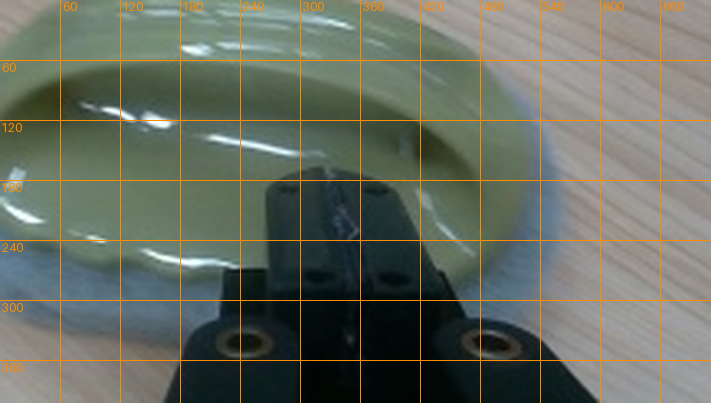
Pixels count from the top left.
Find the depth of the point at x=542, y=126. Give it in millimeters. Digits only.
193

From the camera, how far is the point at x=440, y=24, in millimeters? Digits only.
210

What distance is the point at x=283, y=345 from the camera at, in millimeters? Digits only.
71

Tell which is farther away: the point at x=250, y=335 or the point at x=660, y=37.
point at x=660, y=37

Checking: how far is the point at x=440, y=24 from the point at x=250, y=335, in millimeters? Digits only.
156

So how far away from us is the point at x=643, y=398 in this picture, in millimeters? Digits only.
156

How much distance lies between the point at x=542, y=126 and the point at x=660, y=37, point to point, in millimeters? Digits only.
51

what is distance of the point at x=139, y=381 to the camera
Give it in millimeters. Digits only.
143

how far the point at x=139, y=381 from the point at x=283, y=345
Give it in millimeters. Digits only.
84

